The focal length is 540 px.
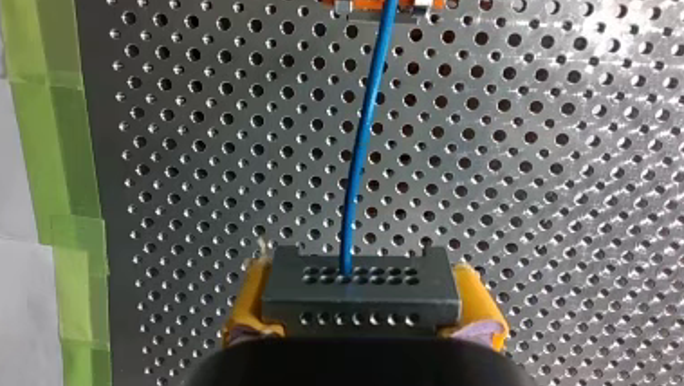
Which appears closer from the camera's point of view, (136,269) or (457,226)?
(457,226)

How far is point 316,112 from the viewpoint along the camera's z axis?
0.36 m

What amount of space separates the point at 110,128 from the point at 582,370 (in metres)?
0.39

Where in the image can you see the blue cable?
(367, 132)

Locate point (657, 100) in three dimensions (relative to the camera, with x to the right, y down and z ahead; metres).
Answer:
(0.199, -0.058, 0.340)

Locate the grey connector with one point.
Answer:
(361, 289)

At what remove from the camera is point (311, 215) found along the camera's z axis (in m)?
0.38

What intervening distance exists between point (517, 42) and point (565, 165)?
87 millimetres

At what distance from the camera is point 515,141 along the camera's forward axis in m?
0.35

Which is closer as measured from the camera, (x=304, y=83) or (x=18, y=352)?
(x=304, y=83)

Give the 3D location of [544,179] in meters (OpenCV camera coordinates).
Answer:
(0.136, -0.009, 0.363)

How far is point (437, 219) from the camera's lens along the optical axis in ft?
1.24

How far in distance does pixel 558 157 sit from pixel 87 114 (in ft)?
1.03

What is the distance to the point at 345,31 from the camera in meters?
0.34

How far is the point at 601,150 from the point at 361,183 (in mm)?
159

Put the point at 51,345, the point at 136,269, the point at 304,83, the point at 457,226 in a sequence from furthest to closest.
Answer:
the point at 51,345, the point at 136,269, the point at 457,226, the point at 304,83

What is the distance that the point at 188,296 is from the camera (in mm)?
414

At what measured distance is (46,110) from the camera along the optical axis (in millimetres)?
372

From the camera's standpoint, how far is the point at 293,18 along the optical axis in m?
0.34
